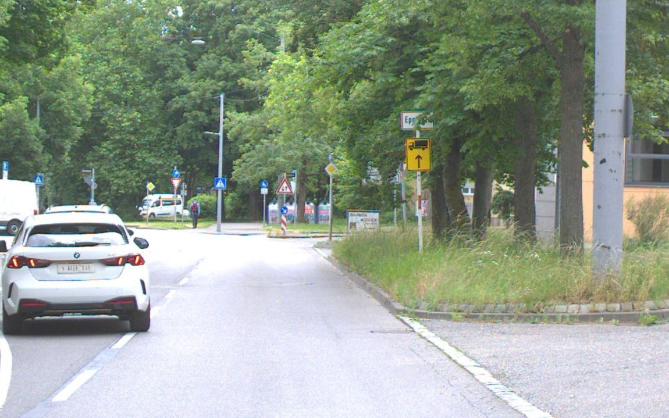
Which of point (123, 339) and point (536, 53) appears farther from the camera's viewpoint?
point (536, 53)

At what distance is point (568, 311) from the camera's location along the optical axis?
26.0m

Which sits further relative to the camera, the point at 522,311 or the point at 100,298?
the point at 522,311

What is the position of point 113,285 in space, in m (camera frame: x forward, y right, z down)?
(23.25, -2.59, 0.89)

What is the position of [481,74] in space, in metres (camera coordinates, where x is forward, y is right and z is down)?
(34.96, 2.58, -2.33)

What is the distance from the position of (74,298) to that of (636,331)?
6.66m

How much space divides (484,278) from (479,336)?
4.75 meters

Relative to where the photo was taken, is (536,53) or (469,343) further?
(536,53)

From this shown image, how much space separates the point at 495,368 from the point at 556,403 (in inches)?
132

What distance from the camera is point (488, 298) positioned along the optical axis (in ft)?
88.3

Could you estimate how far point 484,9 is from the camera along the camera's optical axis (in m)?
31.5

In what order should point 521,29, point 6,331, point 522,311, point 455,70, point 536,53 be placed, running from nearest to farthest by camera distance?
point 6,331 → point 522,311 → point 536,53 → point 521,29 → point 455,70

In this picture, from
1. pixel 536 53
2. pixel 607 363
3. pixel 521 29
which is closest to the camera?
pixel 607 363

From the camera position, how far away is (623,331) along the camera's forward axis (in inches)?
939

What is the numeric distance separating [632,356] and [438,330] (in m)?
5.08

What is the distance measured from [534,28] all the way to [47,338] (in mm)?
13968

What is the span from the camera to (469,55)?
35.2 meters

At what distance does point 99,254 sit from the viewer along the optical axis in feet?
76.2

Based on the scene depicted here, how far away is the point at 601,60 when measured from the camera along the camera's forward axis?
32629mm

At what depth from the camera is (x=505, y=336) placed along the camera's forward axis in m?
23.2

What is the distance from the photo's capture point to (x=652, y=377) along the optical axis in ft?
57.1

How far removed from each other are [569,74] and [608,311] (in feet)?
37.3

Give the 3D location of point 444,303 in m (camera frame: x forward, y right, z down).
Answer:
(27.30, 1.50, 1.29)
